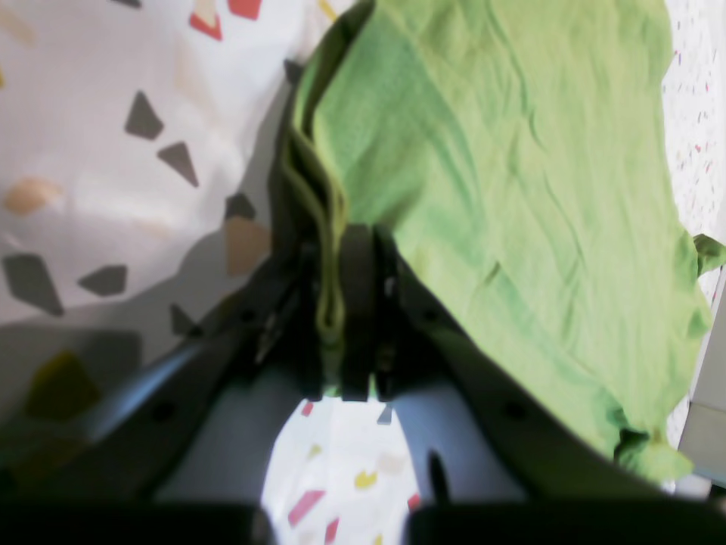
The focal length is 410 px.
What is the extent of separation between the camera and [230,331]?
0.268 ft

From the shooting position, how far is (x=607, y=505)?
0.042 metres

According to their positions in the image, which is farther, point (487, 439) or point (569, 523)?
point (487, 439)

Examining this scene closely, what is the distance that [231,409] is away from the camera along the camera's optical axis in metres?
0.071

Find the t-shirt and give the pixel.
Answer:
(494, 152)

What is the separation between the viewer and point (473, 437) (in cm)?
6.4

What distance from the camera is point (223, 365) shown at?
0.072 meters

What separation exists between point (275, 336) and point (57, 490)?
0.043 meters

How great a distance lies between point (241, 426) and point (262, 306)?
2.5 centimetres

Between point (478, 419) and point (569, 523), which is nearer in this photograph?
point (569, 523)

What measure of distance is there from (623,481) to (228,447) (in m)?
0.060

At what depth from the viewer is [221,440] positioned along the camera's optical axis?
0.221 ft

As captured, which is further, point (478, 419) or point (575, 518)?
point (478, 419)

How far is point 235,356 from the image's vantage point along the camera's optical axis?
75 millimetres

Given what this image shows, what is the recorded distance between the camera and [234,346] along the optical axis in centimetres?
7.7

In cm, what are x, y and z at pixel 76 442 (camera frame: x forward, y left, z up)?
(8.5, 6.2, -3.7)

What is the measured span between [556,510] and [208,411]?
0.160ft

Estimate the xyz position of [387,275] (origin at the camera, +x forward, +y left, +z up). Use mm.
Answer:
(100, -6, -1)
